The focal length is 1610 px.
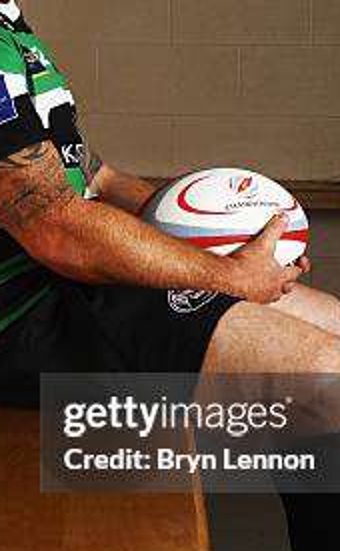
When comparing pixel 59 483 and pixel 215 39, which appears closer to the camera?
pixel 59 483

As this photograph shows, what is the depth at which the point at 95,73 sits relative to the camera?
6252mm

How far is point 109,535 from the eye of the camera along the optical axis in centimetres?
201

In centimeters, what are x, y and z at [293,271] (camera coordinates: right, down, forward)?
(20, -1, 268)

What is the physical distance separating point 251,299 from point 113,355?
262mm

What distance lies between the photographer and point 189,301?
244 centimetres

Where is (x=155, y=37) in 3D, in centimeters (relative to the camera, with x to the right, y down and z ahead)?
(-6, -92, 624)

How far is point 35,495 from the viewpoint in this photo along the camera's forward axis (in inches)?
84.9

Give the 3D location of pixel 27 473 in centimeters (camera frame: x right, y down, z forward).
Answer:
(-20, 27, 225)

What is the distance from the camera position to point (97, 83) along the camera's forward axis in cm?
626

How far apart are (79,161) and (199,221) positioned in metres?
0.24

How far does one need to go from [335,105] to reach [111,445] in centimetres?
410

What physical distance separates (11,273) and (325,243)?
3.87 metres

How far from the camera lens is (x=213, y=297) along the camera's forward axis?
245 cm

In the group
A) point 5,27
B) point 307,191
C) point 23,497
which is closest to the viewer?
point 23,497

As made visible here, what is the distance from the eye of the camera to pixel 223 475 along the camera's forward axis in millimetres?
4295

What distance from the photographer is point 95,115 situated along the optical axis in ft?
20.5

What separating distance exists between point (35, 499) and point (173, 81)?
4.26 m

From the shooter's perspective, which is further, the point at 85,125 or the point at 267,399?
the point at 85,125

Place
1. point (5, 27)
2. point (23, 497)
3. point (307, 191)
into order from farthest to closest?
1. point (307, 191)
2. point (5, 27)
3. point (23, 497)

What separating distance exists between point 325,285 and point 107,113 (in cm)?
109

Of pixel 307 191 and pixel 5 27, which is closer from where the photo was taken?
pixel 5 27

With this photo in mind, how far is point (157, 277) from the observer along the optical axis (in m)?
2.43
